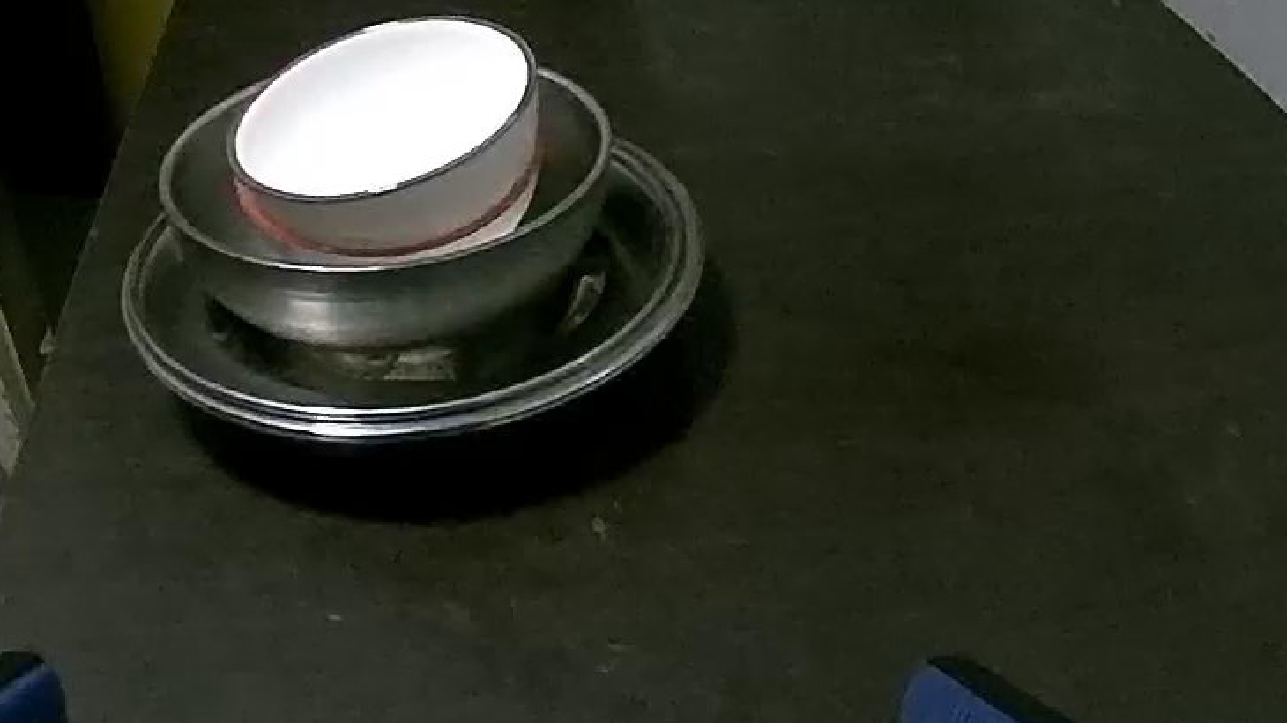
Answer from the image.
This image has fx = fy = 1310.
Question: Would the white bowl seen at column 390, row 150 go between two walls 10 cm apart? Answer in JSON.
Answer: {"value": true}

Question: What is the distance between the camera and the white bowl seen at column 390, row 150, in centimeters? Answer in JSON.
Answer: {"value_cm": 34}

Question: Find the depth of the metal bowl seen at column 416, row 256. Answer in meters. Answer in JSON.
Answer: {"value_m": 0.34}

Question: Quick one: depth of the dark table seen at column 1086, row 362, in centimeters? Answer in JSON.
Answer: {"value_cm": 36}

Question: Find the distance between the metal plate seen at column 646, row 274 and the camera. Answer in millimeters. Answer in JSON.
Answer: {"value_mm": 355}

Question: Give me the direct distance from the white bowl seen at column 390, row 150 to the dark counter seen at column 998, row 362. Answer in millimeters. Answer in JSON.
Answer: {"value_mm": 183}

